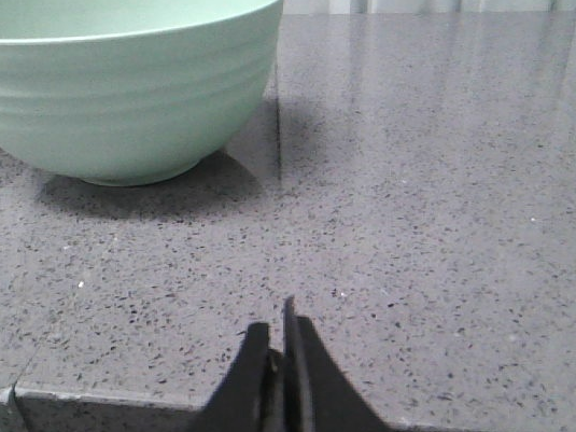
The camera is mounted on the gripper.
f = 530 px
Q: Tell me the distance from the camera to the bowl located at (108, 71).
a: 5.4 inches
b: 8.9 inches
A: b
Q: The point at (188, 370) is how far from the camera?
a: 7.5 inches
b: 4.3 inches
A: a
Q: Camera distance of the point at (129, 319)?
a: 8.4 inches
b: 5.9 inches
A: a
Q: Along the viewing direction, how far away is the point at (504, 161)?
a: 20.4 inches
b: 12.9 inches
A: b
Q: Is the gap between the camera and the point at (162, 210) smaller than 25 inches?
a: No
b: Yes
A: b
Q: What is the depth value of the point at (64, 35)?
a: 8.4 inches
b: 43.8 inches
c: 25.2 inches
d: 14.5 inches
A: d
